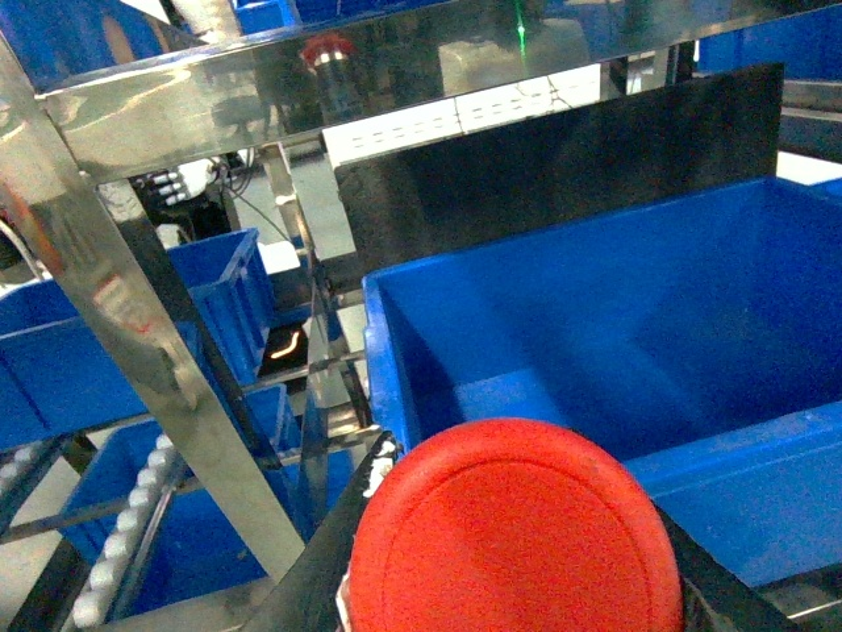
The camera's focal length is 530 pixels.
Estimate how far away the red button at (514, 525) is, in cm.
6.5
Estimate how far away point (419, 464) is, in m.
0.066
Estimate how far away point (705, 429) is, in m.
0.508
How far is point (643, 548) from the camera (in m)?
0.063
